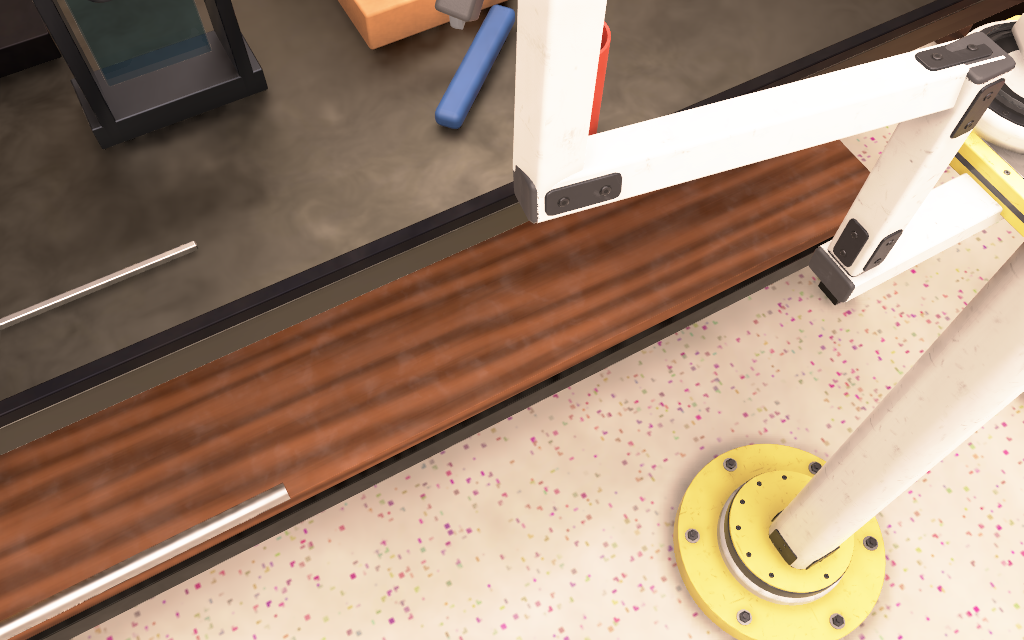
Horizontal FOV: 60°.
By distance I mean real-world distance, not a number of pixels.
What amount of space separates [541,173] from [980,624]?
1.46 metres

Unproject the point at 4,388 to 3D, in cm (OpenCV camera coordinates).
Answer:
(-44.1, 6.0, 77.3)

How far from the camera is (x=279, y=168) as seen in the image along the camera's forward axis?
0.90 meters

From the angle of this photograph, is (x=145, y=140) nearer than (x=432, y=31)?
Yes

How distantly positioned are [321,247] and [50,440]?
737 mm

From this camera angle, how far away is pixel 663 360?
69.78 inches

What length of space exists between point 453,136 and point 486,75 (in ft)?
0.28

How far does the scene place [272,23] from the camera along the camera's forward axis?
1006mm

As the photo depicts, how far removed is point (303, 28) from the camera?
100.3cm

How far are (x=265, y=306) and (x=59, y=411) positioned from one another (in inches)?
7.75

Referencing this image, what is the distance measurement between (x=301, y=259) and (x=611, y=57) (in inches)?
16.34

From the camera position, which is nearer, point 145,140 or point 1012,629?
point 145,140

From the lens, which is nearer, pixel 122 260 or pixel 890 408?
pixel 122 260

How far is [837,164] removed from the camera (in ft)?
5.34

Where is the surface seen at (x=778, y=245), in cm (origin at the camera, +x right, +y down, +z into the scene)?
(45.9, -12.8, 153.3)

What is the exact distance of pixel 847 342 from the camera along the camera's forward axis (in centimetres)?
180.1

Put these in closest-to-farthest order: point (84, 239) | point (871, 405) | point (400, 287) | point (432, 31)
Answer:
point (84, 239)
point (432, 31)
point (400, 287)
point (871, 405)

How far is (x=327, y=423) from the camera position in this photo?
1.35 m

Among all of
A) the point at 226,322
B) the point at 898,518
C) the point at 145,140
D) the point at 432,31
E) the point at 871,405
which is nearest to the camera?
the point at 226,322

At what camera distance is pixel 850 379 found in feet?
5.77

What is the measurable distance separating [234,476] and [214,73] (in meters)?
0.62

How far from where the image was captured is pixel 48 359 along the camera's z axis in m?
0.79

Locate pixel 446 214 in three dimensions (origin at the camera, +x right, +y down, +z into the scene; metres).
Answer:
(-0.063, -0.101, 0.854)
